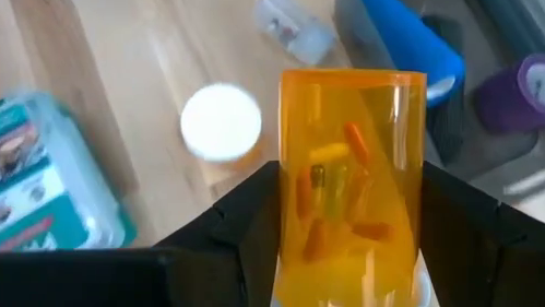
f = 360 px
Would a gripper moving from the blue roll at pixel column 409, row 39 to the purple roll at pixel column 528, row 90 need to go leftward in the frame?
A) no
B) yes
A
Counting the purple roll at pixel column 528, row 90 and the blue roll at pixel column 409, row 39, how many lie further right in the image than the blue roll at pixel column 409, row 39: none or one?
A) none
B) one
B
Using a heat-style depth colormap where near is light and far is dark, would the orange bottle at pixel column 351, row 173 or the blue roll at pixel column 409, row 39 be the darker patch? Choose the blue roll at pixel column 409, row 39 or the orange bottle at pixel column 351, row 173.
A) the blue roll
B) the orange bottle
A
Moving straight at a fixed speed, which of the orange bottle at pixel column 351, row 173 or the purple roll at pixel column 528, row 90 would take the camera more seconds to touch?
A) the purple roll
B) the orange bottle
A
